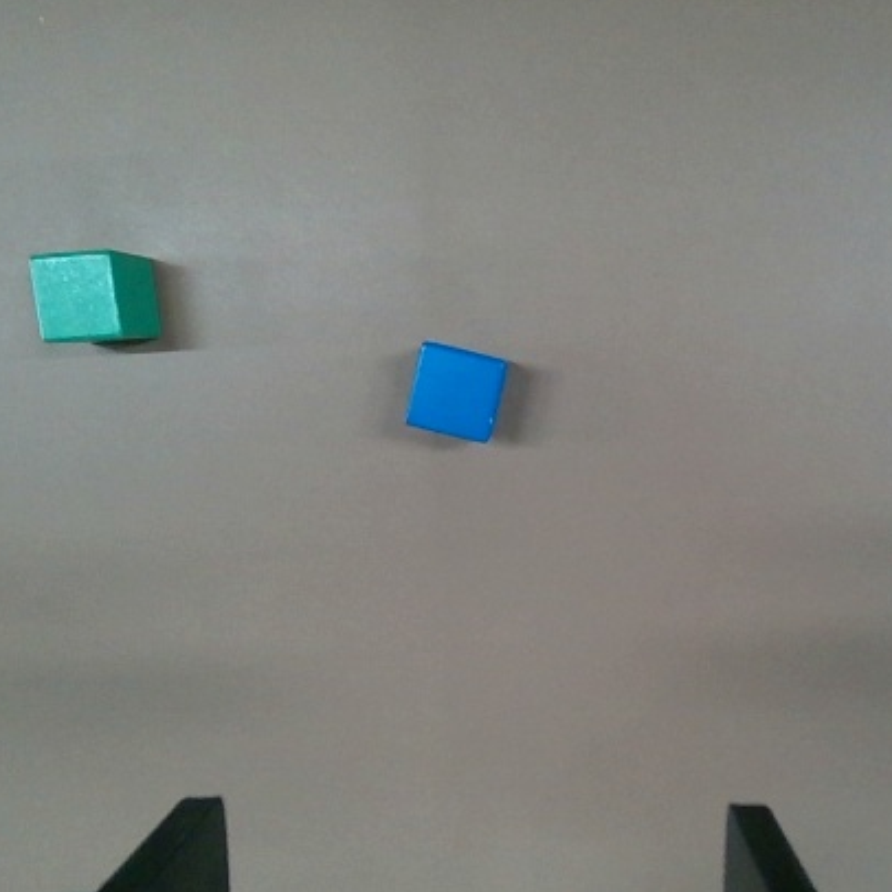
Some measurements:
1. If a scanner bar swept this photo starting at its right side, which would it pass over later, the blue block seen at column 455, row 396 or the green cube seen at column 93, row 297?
The green cube
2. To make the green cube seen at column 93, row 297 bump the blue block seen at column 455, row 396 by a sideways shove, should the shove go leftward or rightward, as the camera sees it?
Rightward
